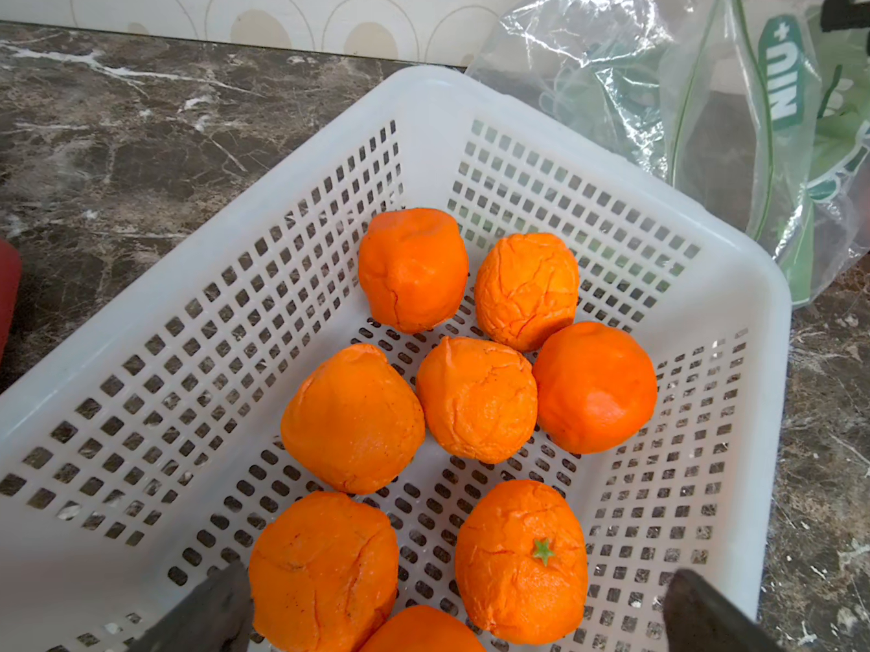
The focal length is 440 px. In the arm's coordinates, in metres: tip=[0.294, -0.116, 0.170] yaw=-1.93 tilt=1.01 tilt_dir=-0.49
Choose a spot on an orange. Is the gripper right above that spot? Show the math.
Orange: pixel (519, 539)
Going straight down, the gripper lands at: (403, 605)
Offset right in the image ≈ 0.052 m
Offset up in the image ≈ 0.025 m
Image right, in the arm's axes = (cos(yaw), sin(yaw)) = (cos(-1.93), sin(-1.93)) = (-0.352, -0.936)
Image up, in the arm's axes = (-sin(yaw), cos(yaw)) = (0.936, -0.352)
Move = offset right * image right + offset up * image up = 0.052 * (-0.352, -0.936) + 0.025 * (0.936, -0.352) = (0.005, -0.057) m
New position = tip + move = (0.294, -0.116) + (0.005, -0.057) = (0.299, -0.173) m
Length of the move = sqrt(0.005^2 + (-0.057)^2) = 0.057 m
Lined up (within 0.02 m)? 0.057 >= 0.02, so no
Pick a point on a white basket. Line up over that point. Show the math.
White basket: pixel (114, 482)
Going straight down, the gripper lands at: (403, 605)
Offset right in the image ≈ -0.128 m
Offset up in the image ≈ 0.044 m
Image right, in the arm's axes = (cos(yaw), sin(yaw)) = (cos(-1.93), sin(-1.93)) = (-0.352, -0.936)
Image up, in the arm's axes = (-sin(yaw), cos(yaw)) = (0.936, -0.352)
Move = offset right * image right + offset up * image up = -0.128 * (-0.352, -0.936) + 0.044 * (0.936, -0.352) = (0.086, 0.104) m
New position = tip + move = (0.294, -0.116) + (0.086, 0.104) = (0.380, -0.012) m
Length of the move = sqrt(0.086^2 + 0.104^2) = 0.135 m
Lined up already (within 0.02 m)? 0.135 >= 0.02, so no
